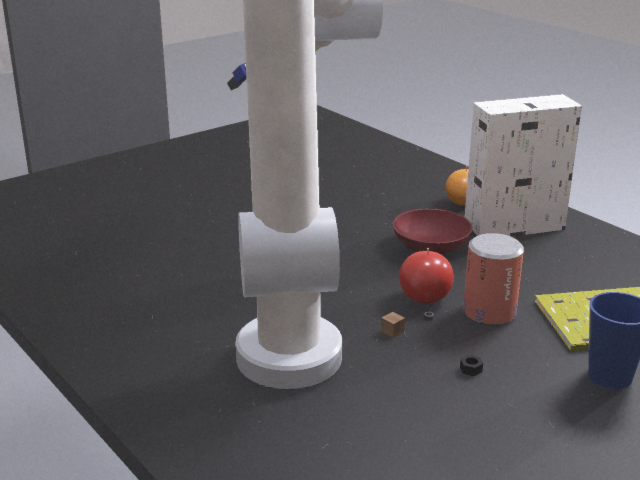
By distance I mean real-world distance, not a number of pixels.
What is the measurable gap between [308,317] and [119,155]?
85.4 cm

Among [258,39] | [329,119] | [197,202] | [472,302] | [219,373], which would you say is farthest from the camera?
[329,119]

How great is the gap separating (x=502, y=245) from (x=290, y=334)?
12.84 inches

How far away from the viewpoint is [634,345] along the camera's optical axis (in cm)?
109.7

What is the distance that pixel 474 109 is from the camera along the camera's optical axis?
1.450 m

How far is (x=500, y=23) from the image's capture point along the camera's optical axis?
6.680 m

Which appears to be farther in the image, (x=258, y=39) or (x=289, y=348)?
(x=289, y=348)

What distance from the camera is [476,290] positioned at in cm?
124.7

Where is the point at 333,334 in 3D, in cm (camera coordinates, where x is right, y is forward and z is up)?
(1.7, 117.9, -12.2)

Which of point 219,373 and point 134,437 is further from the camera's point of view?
point 219,373

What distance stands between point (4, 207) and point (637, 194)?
3.002m

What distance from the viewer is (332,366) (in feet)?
3.757

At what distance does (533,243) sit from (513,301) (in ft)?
0.858

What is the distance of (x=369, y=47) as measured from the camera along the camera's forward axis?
6.070 m

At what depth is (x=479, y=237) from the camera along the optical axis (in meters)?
1.262

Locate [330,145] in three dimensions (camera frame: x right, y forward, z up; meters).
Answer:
(0.022, 1.889, 0.196)

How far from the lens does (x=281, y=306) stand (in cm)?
110.7

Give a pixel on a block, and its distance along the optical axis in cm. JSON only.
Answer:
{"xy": [392, 324], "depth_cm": 122.8}

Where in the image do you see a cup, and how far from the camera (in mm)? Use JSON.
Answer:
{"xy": [614, 339], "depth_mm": 1094}
